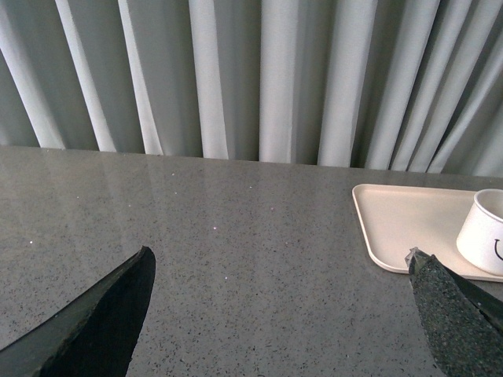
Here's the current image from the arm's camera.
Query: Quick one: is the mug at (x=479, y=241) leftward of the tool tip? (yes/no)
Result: No
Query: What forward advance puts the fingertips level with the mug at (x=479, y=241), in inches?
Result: 9.3 in.
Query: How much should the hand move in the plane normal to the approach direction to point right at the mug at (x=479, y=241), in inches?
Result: 11.2 in right; 7.2 in down.
